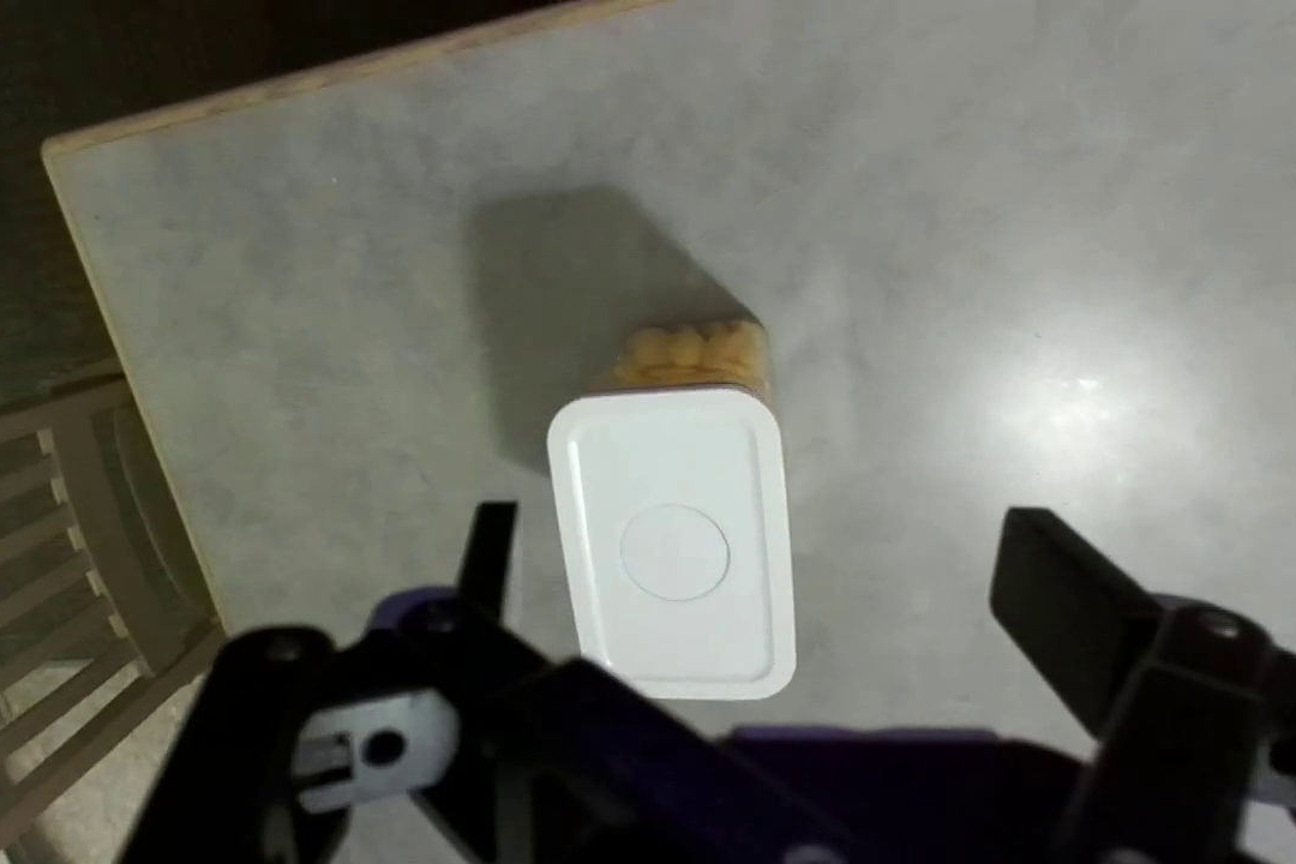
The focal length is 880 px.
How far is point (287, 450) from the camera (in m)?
0.632
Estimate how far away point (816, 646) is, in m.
0.602
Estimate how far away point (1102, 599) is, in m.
0.128
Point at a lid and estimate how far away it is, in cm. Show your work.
Position in the image: (666, 454)
Edges: (564, 554), (788, 538)
Size in pixels = √((788 - 564)² + (554 - 538)²) = 225 px
Real size ≈ 10.6 cm
Depth = focal length · real size / size in pixels = 880 · 10.6 / 225 = 41.5 cm
